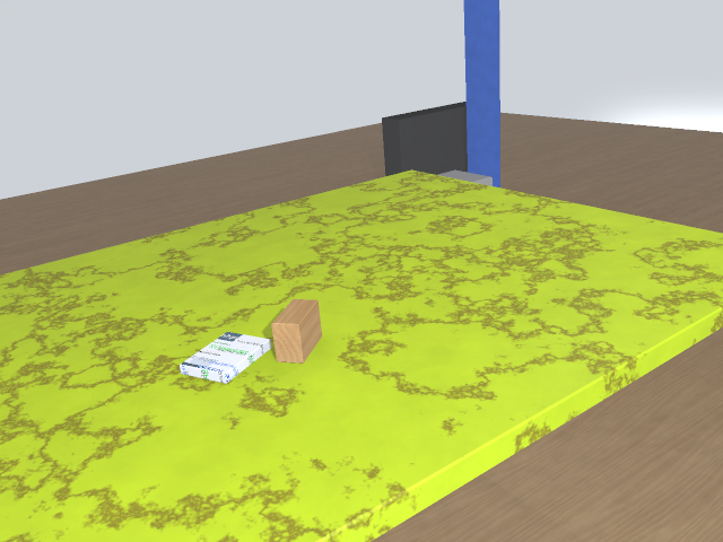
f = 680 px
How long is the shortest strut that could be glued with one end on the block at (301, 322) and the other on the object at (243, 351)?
0.8 inches

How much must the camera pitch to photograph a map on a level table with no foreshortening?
69°

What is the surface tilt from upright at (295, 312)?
90°

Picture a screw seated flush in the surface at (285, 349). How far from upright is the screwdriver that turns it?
90°

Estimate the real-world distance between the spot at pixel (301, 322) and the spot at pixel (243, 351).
3.2 inches

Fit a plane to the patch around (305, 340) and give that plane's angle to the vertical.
1°

